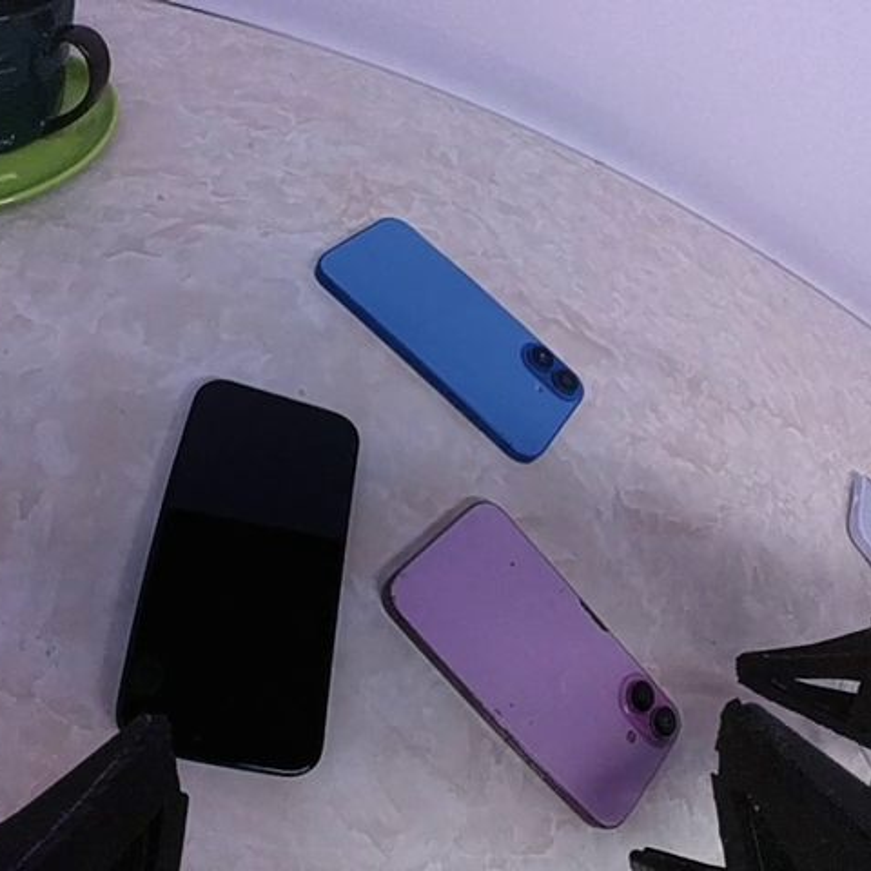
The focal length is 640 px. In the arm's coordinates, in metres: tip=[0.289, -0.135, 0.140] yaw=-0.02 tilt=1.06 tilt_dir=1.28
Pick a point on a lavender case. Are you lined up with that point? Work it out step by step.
Lavender case: pixel (479, 599)
Where the gripper would land if it went straight down: (283, 767)
Gap right in the picture: about 0.077 m
Gap up in the picture: about 0.071 m
Picture right, in the arm's axes = (cos(yaw), sin(yaw)) = (cos(-0.02), sin(-0.02)) = (1.000, -0.020)
Picture up, in the arm's axes = (-sin(yaw), cos(yaw)) = (0.020, 1.000)
Move = gap right * picture right + gap up * picture up = 0.077 * (1.000, -0.020) + 0.071 * (0.020, 1.000) = (0.078, 0.069) m
New position = tip + move = (0.289, -0.135) + (0.078, 0.069) = (0.367, -0.066) m
Distance to move = sqrt(0.078^2 + 0.069^2) = 0.104 m
Lined up (within 0.02 m)? 0.104 >= 0.02, so no
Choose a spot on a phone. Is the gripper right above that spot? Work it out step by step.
Phone: pixel (233, 634)
Where the gripper would land if it went straight down: (283, 767)
Gap right in the picture: about -0.021 m
Gap up in the picture: about 0.046 m
Picture right, in the arm's axes = (cos(yaw), sin(yaw)) = (cos(-0.02), sin(-0.02)) = (1.000, -0.020)
Picture up, in the arm's axes = (-sin(yaw), cos(yaw)) = (0.020, 1.000)
Move = gap right * picture right + gap up * picture up = -0.021 * (1.000, -0.020) + 0.046 * (0.020, 1.000) = (-0.020, 0.046) m
New position = tip + move = (0.289, -0.135) + (-0.020, 0.046) = (0.269, -0.089) m
Distance to move = sqrt((-0.020)^2 + 0.046^2) = 0.050 m
Lined up (within 0.02 m)? 0.050 >= 0.02, so no
